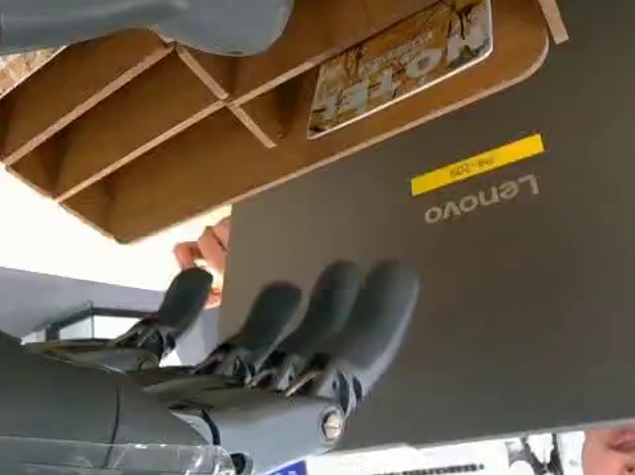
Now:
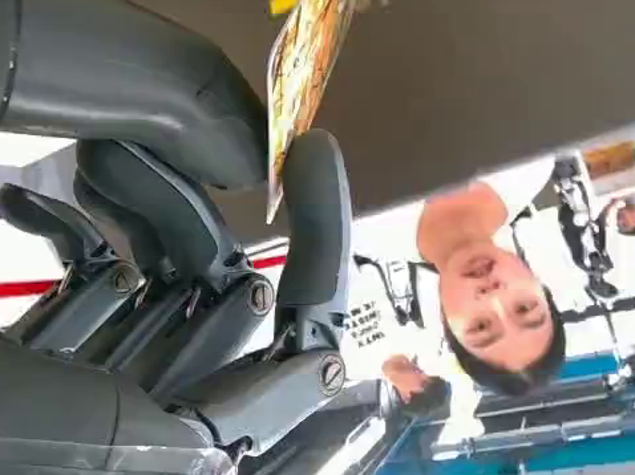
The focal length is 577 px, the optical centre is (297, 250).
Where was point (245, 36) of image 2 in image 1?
[383, 212]
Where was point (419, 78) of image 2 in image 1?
[574, 279]
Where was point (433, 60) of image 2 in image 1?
[592, 259]
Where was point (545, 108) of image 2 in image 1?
out of view
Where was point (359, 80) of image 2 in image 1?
[504, 272]
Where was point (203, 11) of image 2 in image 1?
[344, 183]
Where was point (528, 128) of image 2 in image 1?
out of view
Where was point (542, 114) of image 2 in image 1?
out of view
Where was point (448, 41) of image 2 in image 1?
[610, 240]
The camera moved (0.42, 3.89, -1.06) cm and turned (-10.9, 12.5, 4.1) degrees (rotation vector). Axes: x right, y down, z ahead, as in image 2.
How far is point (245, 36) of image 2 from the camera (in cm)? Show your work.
Same point in image 1: (383, 212)
Lens distortion: small
Corrected for the turn = (383, 212) rotated by (10.9, -12.5, -4.1) degrees = (250, 98)
Disparity in y = 98 − 36 = 62 px
Pixels from centre = 98 − 250 = -152 px
Depth = (focal length × move down − pixels from centre × move ahead) / disparity = (577 × 3.89 − (-152) × (-1.06)) / 62 = (2244.53 − 161.12) / 62 = 2083.41 / 62 = 33.6 cm
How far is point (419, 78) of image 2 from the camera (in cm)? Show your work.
Same point in image 1: (574, 279)
Lens distortion: small
Corrected for the turn = (574, 279) rotated by (10.9, -12.5, -4.1) degrees = (431, 156)
Disparity in y = 156 − 78 = 78 px
Pixels from centre = 156 − 250 = -94 px
Depth = (focal length × move down − pixels from centre × move ahead) / disparity = (577 × 3.89 − (-94) × (-1.06)) / 78 = (2244.53 − 99.64) / 78 = 2144.89 / 78 = 27.5 cm
